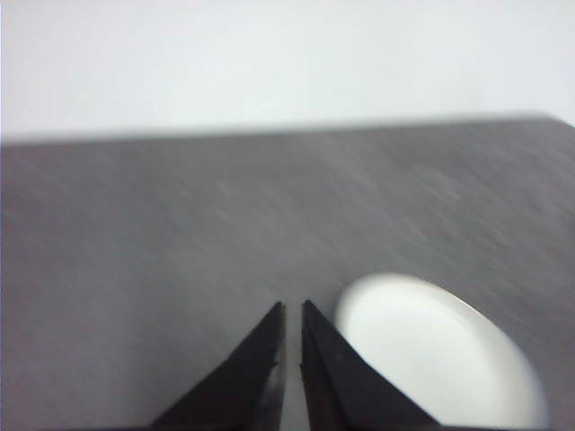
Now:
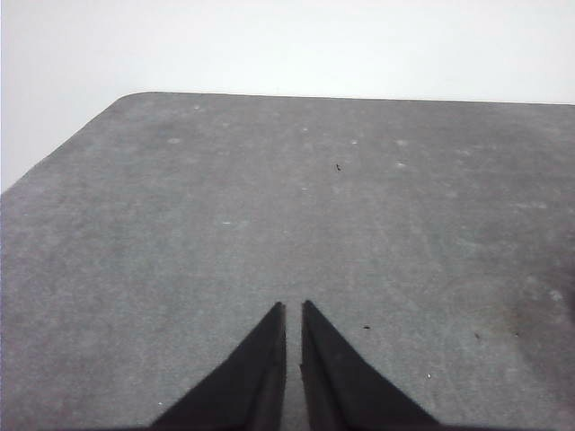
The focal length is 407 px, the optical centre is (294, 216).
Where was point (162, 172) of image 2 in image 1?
[0, 257]
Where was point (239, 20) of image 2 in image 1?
[52, 74]
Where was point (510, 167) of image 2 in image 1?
[299, 204]
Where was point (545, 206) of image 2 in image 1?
[317, 241]
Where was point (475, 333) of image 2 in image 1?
hidden
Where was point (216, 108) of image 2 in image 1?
[42, 160]
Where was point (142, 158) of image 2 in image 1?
out of view
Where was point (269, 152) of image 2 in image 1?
[104, 214]
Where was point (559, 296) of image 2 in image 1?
hidden
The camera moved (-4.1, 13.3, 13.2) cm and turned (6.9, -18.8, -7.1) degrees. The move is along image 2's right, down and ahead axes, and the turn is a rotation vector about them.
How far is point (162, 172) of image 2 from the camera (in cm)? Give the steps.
Same point in image 1: (0, 257)
Lens distortion: small
With the camera's turn undone = (0, 257) rotated by (-6.9, 18.8, 7.1) degrees = (162, 273)
Disparity in y = 273 - 172 = 101 px
Pixels from centre = 273 - 216 = 57 px
Depth = (focal length * move down - pixels from centre * move ahead) / disparity = (407 * 13.3 - 57 * 13.2) / 101 = (5413.1 - 752.4) / 101 = 4660.7 / 101 = 46.1 cm
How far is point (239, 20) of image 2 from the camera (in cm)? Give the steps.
Same point in image 1: (52, 74)
Lens distortion: small
With the camera's turn undone = (52, 74) rotated by (-6.9, 18.8, 7.1) degrees = (226, 123)
Disparity in y = 123 - 20 = 103 px
Pixels from centre = 123 - 216 = -93 px
Depth = (focal length * move down - pixels from centre * move ahead) / disparity = (407 * 13.3 - (-93) * 13.2) / 103 = (5413.1 - (-1227.6)) / 103 = 6640.7 / 103 = 64.5 cm
